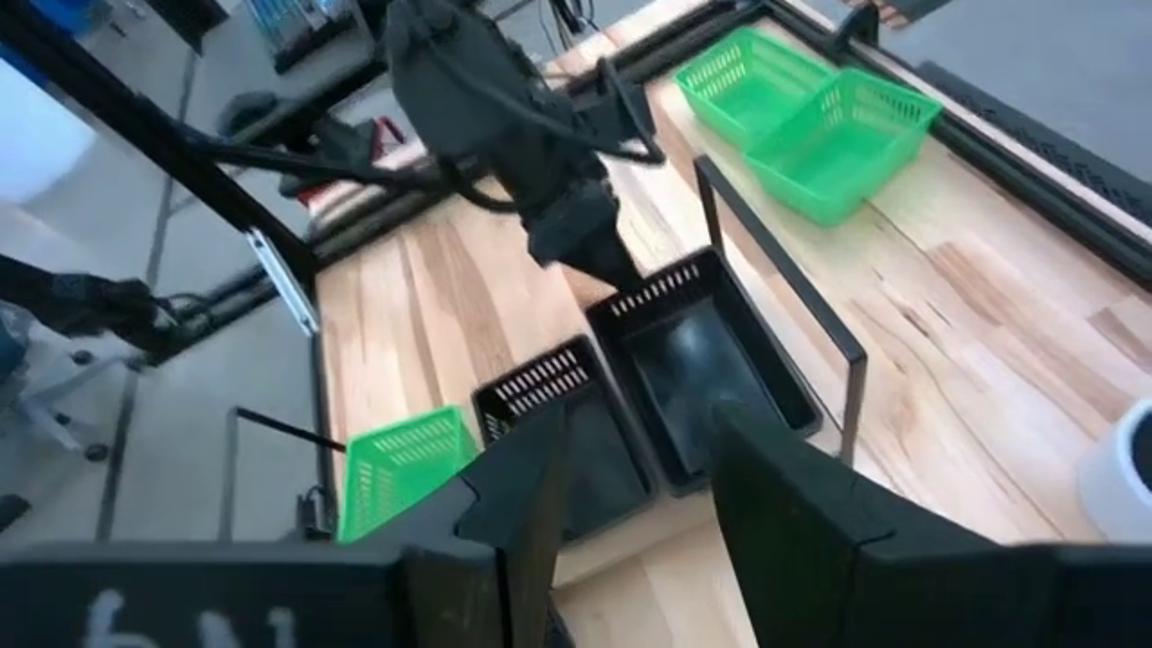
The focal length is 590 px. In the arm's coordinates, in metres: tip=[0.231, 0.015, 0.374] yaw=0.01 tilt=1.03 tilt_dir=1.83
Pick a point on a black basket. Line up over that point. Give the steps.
Black basket: at (562, 375)
Where the gripper would land: below the picture
Error right in the picture ≈ -0.159 m
Error up in the picture ≈ 0.231 m
Picture right, in the arm's axes = (cos(yaw), sin(yaw)) = (cos(0.01), sin(0.01)) = (1.000, 0.010)
Picture up, in the arm's axes = (-sin(yaw), cos(yaw)) = (-0.010, 1.000)
Move = error right · picture right + error up · picture up = -0.159 · (1.000, 0.010) + 0.231 · (-0.010, 1.000) = (-0.161, 0.229) m
New position = tip + move = (0.231, 0.015) + (-0.161, 0.229) = (0.070, 0.244) m
Length of the move = √((-0.161)² + 0.229²) = 0.280 m
Already lined up (within 0.02 m)? 0.280 ≥ 0.02, so no
